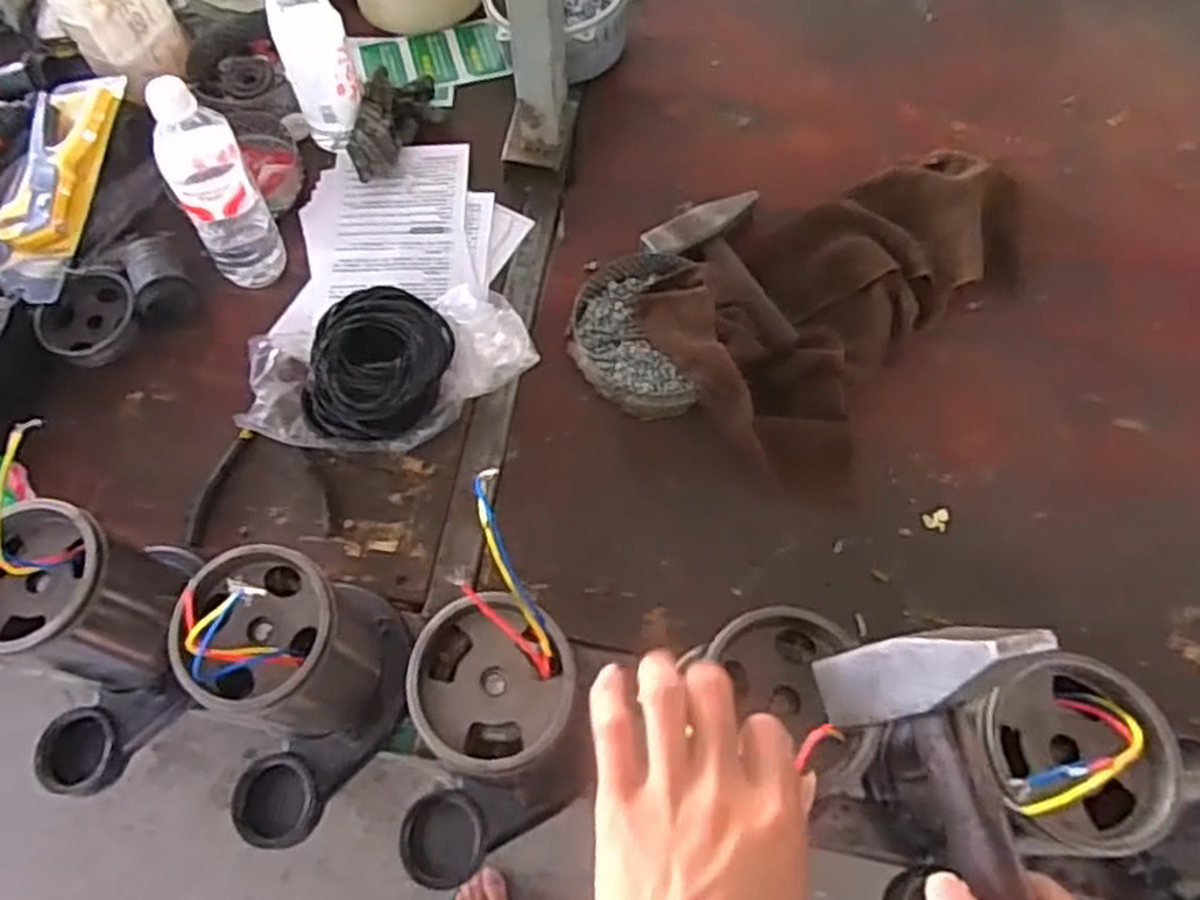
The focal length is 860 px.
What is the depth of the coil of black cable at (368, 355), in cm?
72.6
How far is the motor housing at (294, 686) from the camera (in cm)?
54.1
